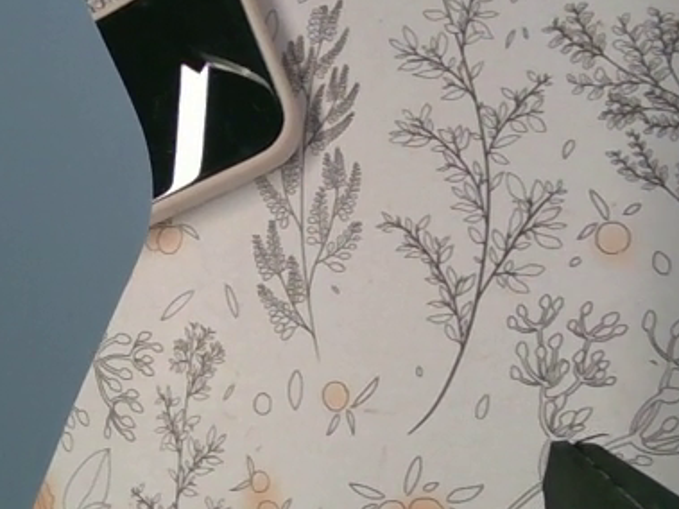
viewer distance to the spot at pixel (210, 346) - 24.1 centimetres
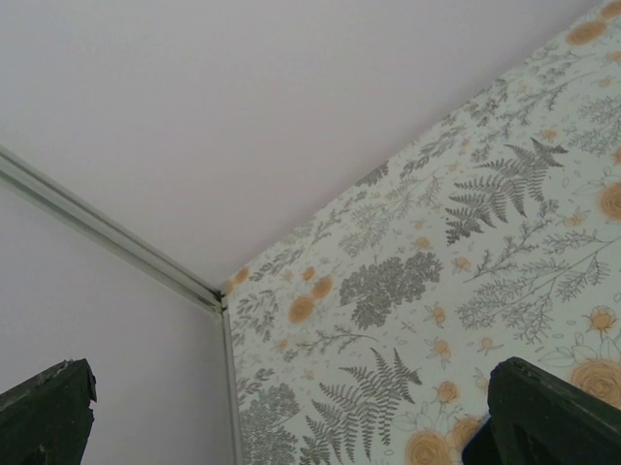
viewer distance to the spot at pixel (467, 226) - 47.9 centimetres
